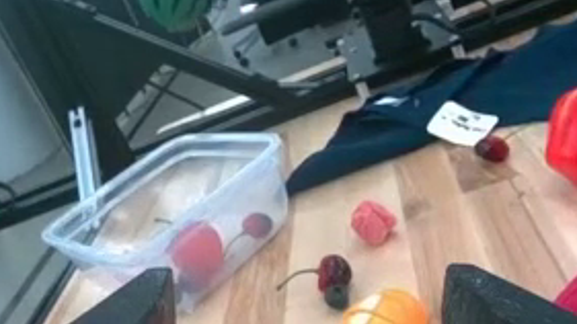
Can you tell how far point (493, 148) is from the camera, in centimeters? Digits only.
49.9
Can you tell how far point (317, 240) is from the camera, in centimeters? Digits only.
50.2
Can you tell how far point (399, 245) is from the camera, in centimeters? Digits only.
45.4
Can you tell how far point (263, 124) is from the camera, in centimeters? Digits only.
79.5
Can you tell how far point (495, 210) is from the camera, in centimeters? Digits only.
44.6
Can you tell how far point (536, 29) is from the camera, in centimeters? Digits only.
72.2
